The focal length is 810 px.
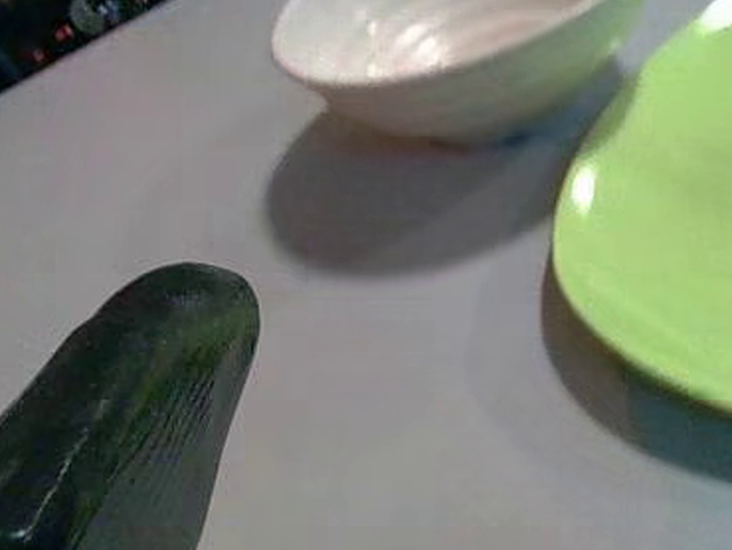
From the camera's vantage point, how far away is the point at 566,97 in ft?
0.87

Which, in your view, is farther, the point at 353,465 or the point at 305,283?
the point at 305,283

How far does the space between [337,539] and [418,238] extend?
109mm

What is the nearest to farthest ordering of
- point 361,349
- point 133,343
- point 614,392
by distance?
1. point 133,343
2. point 614,392
3. point 361,349

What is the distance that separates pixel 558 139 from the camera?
281 millimetres

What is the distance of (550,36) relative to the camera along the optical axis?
0.762 feet

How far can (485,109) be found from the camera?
25.6cm

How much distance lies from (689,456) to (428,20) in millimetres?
223

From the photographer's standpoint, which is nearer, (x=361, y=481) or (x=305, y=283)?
(x=361, y=481)

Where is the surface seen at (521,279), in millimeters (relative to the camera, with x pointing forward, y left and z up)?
(242, -47, -1)

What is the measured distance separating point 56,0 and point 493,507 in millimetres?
848

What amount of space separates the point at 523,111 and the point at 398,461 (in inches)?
4.79

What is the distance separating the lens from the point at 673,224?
0.22 metres

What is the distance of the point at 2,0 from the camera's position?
87.5cm

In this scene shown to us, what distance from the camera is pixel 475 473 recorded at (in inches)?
7.90

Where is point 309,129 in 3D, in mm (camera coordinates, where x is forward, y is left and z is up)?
(363, 24, 65)

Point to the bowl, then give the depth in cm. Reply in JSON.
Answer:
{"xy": [463, 2], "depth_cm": 33.7}

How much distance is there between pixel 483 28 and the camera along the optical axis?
1.098 feet
